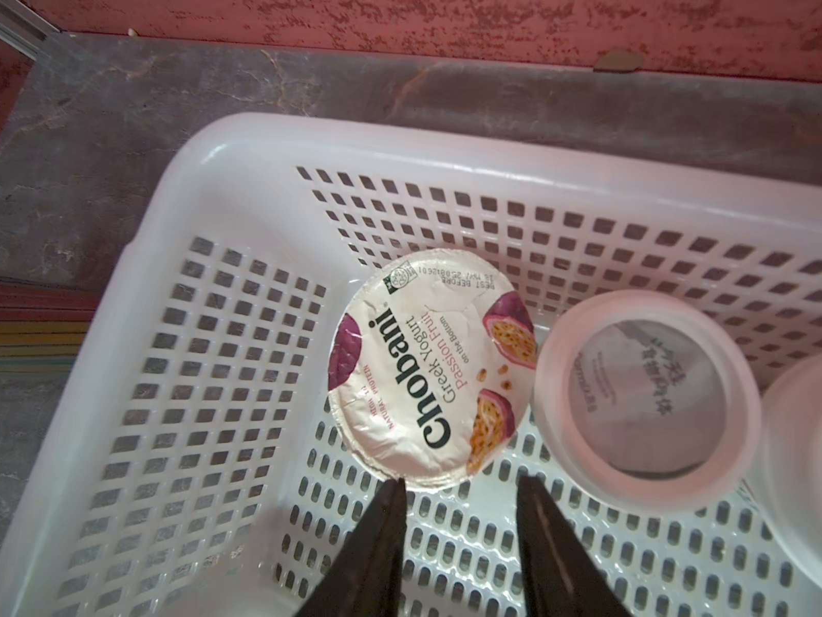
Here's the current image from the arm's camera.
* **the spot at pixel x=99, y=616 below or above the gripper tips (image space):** below
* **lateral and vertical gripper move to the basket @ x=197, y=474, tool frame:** left: 12.9 cm, down: 5.9 cm
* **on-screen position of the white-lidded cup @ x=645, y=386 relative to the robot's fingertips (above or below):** above
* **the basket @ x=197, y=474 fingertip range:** 15.2 cm
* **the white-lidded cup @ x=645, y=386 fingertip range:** 7.6 cm
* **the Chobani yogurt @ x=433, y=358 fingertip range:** 6.6 cm
